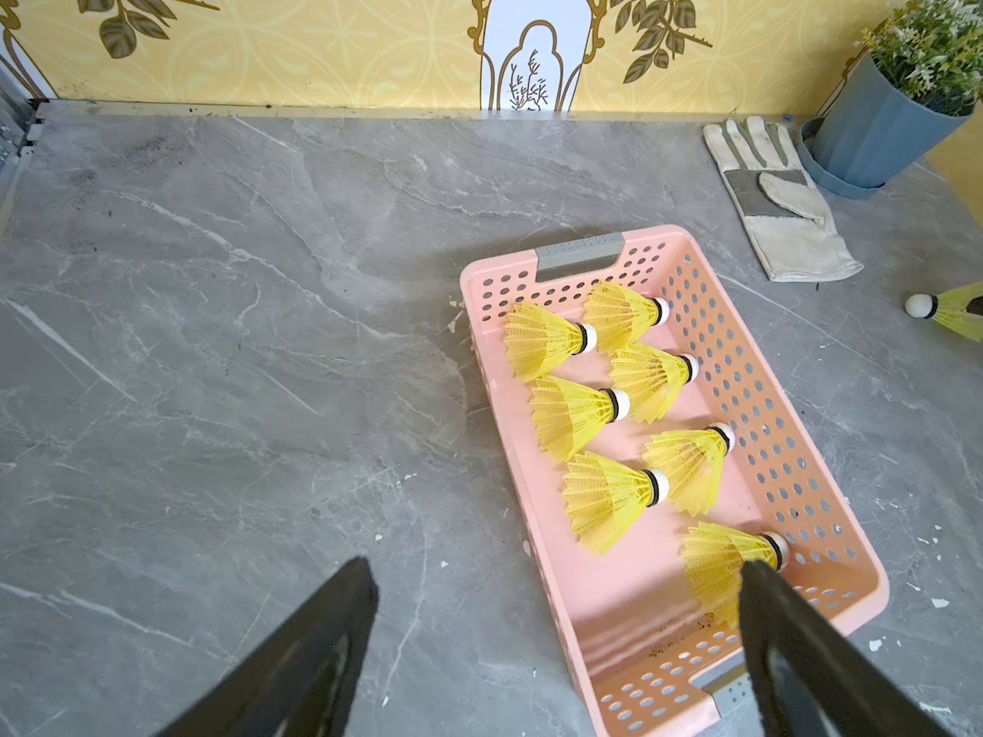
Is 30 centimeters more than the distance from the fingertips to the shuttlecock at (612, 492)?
yes
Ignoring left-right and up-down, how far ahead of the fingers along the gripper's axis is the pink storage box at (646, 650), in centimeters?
12
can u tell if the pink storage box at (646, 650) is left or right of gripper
right
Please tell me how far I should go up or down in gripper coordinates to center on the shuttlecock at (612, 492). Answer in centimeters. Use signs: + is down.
14
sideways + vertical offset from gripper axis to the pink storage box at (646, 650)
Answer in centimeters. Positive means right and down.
[7, 23]
